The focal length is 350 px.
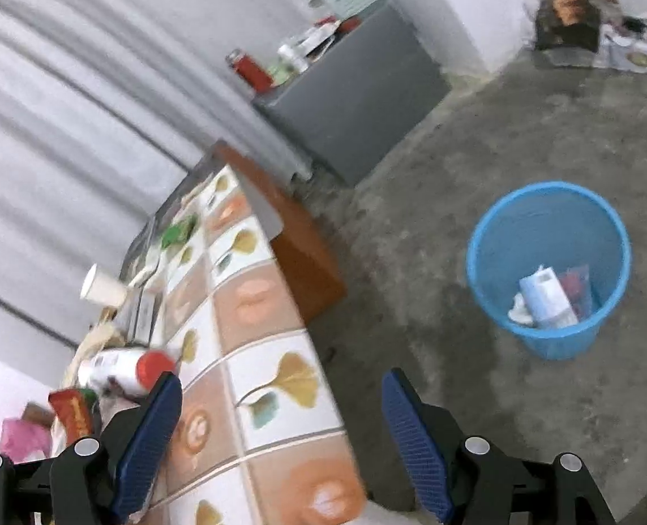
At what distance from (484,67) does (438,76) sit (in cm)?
17.6

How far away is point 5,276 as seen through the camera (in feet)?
3.493

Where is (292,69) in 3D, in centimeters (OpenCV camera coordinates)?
(-7.8, -59.2, 95.2)

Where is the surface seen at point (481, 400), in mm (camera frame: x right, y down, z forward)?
(287, 234, 540)

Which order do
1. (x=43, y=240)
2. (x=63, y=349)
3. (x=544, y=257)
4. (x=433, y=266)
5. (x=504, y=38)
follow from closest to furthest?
(x=544, y=257) < (x=433, y=266) < (x=504, y=38) < (x=43, y=240) < (x=63, y=349)

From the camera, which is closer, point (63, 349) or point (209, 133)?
point (209, 133)

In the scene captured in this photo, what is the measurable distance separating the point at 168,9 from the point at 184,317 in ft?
3.641

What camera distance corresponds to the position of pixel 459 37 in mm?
933

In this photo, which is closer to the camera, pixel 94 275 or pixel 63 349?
pixel 94 275

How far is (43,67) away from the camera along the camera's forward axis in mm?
717

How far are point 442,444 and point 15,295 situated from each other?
1764 mm

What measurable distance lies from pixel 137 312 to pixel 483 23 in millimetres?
1262

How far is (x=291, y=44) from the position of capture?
89.9 cm

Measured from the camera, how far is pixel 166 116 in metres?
1.001

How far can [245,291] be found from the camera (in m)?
0.326

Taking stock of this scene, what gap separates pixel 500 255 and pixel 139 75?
1.095 meters

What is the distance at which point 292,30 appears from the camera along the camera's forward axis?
1085mm

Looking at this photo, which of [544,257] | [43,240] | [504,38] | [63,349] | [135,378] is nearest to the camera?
[135,378]

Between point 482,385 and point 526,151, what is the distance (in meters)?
0.586

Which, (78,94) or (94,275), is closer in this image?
(94,275)

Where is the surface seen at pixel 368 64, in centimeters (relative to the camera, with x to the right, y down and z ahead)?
(15.2, -59.7, 93.0)

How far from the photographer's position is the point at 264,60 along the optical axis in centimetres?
109.4

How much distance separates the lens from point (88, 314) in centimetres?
131.2
